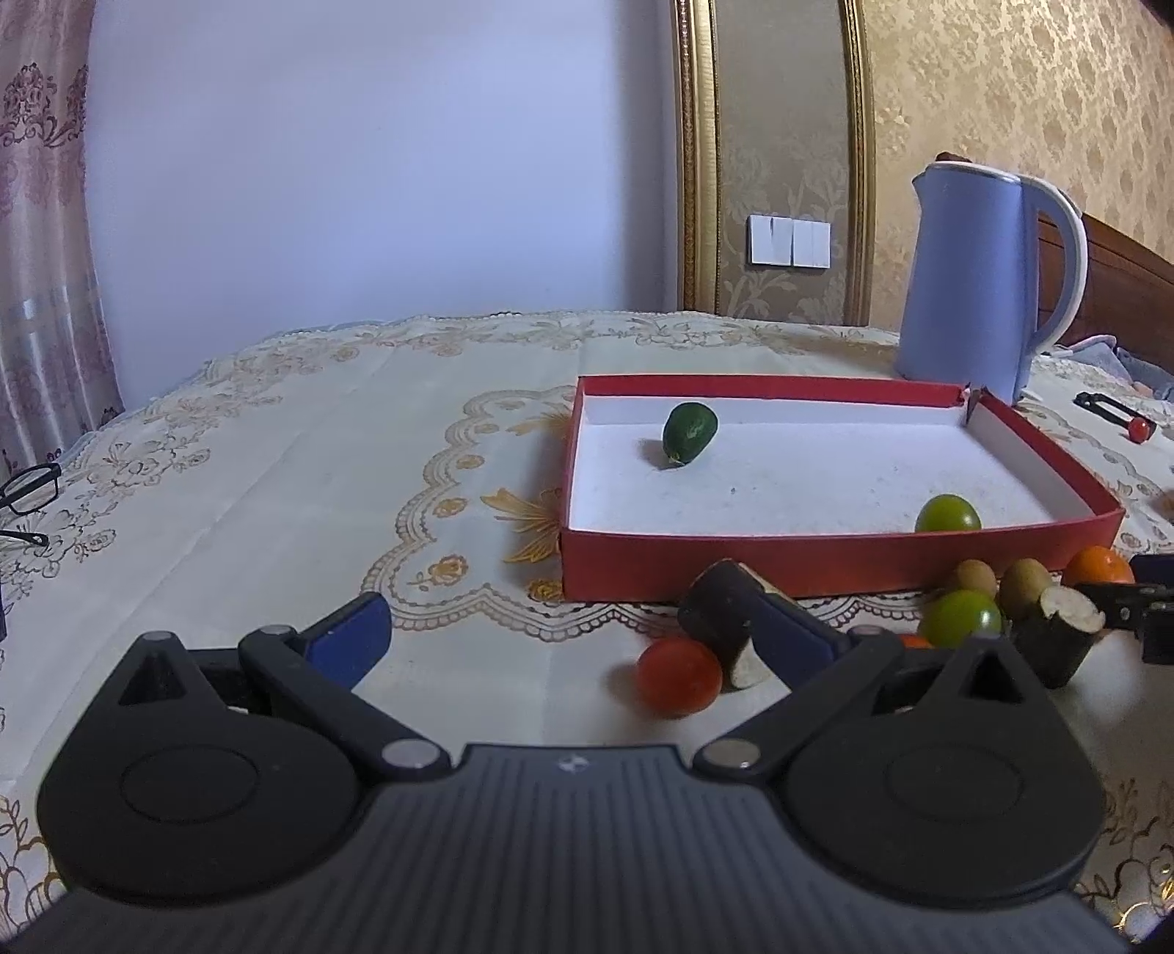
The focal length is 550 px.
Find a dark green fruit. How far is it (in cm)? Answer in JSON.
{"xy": [690, 425], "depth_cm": 31.4}
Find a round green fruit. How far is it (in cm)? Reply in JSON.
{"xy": [960, 614], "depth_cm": 15.7}
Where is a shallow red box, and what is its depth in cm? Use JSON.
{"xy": [813, 481], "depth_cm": 29.7}
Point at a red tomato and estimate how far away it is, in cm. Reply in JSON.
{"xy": [679, 674], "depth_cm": 16.1}
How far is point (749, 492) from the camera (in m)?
0.290
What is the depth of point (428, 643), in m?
0.197
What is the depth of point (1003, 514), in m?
0.255
